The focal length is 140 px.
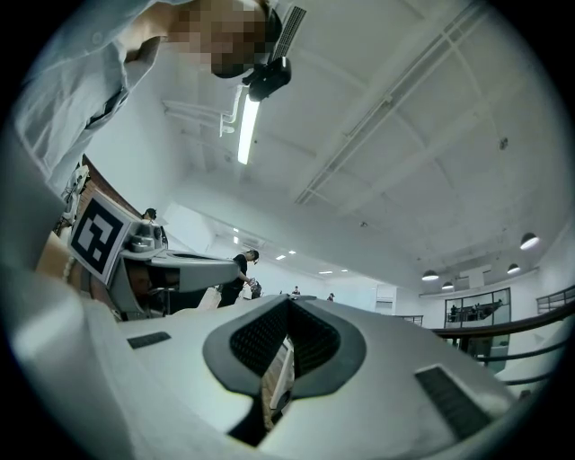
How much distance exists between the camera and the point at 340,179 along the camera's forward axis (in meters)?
2.72

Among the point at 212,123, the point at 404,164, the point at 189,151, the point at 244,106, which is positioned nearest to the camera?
the point at 244,106

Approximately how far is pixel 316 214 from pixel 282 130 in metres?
2.21

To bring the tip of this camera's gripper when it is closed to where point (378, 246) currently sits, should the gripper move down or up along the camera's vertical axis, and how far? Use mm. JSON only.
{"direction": "down", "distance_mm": 554}

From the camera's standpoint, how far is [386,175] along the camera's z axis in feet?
7.35

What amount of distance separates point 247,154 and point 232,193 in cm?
140.8

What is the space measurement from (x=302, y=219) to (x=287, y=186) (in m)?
0.91

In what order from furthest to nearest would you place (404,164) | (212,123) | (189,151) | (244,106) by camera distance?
(189,151) > (404,164) > (212,123) > (244,106)

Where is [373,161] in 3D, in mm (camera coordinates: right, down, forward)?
(1556, -1234, 2134)

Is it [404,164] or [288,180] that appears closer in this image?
[404,164]

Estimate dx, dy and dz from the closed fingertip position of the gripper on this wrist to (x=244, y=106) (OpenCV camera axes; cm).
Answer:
(-53.1, -151.7, 116.1)

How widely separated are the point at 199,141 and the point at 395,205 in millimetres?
4425

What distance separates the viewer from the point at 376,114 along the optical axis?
1.34 m

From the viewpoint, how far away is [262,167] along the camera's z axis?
2.86 m

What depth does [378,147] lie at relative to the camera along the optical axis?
1.88 meters

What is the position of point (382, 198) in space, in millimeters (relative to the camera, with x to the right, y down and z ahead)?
(2143, -683, 2736)

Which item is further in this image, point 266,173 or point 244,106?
point 266,173

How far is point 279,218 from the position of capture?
330.8 centimetres

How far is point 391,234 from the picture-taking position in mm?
3611

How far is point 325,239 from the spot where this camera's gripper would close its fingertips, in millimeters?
3564

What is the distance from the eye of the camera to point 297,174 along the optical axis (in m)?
2.82

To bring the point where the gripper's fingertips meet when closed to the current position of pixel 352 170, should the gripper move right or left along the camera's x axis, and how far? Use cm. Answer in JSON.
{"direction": "right", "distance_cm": 126.5}

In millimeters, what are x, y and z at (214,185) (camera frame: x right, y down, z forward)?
(-1838, -1033, 2991)

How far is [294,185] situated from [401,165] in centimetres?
229.0

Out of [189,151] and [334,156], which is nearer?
[334,156]

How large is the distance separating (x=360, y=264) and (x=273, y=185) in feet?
10.87

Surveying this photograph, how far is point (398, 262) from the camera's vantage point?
3.96 meters
